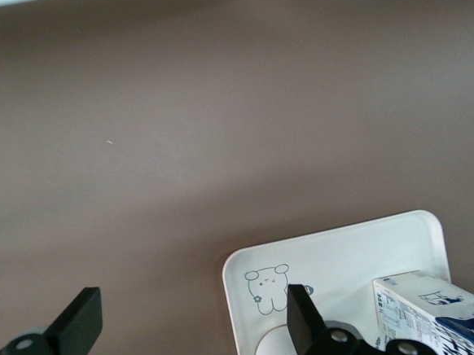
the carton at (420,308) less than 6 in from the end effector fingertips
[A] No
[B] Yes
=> A
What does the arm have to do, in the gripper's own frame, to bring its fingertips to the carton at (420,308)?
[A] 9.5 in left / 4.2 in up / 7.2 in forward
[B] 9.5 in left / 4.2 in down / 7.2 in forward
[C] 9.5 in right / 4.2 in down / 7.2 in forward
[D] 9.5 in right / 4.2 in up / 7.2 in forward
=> C
